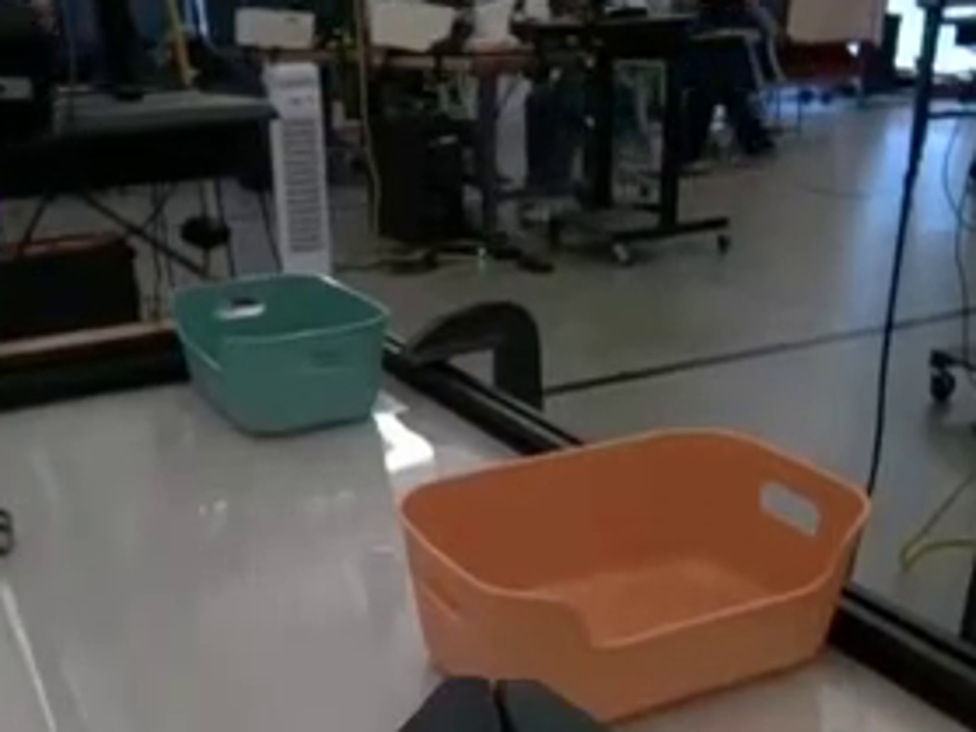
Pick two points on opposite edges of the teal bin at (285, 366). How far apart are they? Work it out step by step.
True size ≈ 11.5 cm
Edges: (191, 362), (382, 345)
Apparent size = √((382 - 191)² + (362 - 345)²) = 192 px
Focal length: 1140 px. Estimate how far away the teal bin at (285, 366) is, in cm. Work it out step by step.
Distance = focal length · true size / apparent size = 1140 · 11.5 / 192 = 68.3 cm
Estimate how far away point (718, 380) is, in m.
3.16
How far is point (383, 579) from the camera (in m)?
0.48
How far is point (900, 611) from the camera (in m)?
0.40
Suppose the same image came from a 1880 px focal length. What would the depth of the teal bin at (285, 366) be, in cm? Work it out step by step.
Distance = focal length · true size / apparent size = 1880 · 11.5 / 192 = 112.6 cm
